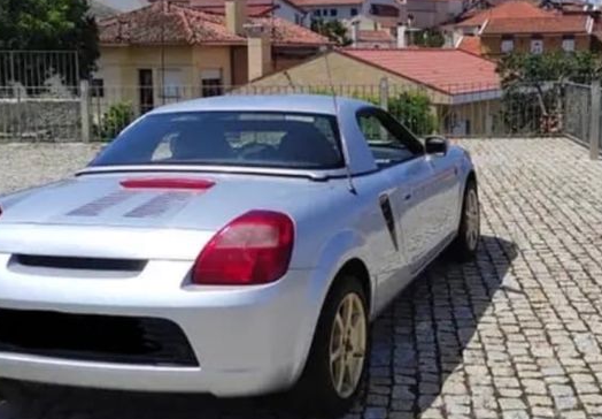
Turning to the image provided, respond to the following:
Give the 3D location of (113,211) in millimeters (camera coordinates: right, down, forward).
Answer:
(-797, 4, 3848)

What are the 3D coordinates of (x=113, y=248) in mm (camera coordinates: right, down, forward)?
(-735, 149, 3558)

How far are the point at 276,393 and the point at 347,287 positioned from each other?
1.91 ft

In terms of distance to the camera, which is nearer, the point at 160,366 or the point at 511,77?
the point at 160,366

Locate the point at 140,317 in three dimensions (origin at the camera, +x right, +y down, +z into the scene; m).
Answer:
(-0.61, 0.41, 3.47)

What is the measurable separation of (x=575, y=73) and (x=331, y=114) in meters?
21.5

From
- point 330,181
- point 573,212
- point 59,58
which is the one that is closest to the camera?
point 330,181

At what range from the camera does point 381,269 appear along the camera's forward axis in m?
4.58

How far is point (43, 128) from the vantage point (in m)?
19.0

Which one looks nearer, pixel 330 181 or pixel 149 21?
pixel 330 181

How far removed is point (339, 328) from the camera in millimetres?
3988

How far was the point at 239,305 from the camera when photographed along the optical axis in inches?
135

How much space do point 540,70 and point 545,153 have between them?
10563 millimetres

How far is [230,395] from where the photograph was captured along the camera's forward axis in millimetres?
3583

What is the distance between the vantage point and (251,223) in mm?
3562

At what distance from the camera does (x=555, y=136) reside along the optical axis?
17.3 m

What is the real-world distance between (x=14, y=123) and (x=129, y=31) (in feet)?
60.3

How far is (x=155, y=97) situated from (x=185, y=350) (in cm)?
1733

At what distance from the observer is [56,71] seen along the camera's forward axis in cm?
1994

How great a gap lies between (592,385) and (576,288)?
1.89 meters

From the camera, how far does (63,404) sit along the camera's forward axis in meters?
4.41

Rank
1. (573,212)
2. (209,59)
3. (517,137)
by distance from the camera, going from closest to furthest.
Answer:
(573,212), (517,137), (209,59)
